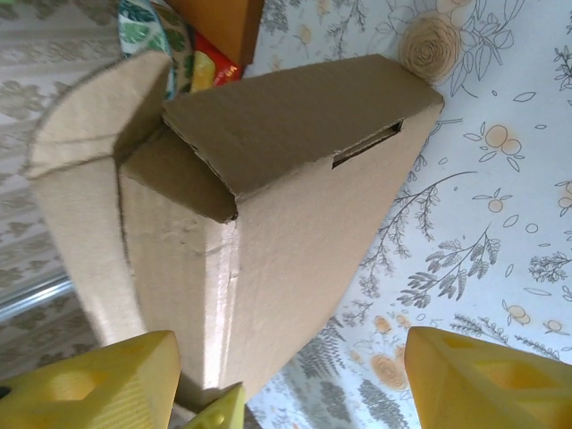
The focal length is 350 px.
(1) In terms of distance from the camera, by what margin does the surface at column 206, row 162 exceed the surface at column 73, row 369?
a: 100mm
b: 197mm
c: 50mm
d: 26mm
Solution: c
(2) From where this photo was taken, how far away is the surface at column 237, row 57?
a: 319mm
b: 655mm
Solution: a
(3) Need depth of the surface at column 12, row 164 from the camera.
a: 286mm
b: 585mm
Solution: b
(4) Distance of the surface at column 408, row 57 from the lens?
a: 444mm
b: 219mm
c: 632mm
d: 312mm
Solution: b
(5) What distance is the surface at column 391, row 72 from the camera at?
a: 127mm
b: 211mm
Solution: b
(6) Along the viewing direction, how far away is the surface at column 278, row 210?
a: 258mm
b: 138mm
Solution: b
